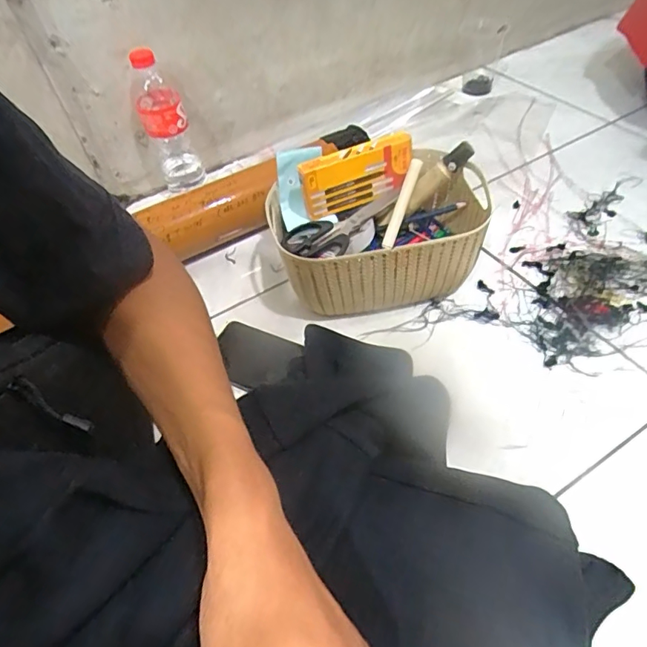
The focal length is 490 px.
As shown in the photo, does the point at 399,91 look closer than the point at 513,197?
No

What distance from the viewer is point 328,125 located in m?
0.895

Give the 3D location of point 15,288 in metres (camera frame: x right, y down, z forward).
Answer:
(-0.175, -0.020, 0.280)

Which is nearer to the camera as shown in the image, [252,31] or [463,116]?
[252,31]

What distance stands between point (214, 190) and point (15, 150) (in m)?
0.437

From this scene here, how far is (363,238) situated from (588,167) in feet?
1.345

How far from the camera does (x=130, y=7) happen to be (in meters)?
0.657

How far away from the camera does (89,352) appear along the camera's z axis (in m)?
0.336

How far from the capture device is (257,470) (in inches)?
9.97

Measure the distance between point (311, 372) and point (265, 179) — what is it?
1.248 feet

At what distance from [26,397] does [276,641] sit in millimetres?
186

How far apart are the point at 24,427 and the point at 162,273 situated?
0.399 feet

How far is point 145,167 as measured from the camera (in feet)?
2.559

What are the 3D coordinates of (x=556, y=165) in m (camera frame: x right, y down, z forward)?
(0.368, -0.250, 0.766)

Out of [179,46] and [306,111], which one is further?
[306,111]

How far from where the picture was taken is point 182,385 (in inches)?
10.99

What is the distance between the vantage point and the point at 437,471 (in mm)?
343

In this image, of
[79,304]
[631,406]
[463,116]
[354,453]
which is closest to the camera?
[79,304]

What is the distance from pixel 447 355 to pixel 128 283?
0.365 metres

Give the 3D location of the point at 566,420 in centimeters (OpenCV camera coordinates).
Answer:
(24.4, 9.7, 49.0)

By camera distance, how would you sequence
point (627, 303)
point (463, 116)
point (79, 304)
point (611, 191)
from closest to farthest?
point (79, 304) → point (627, 303) → point (611, 191) → point (463, 116)

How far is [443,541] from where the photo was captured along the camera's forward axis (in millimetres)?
311

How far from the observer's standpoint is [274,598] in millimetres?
214
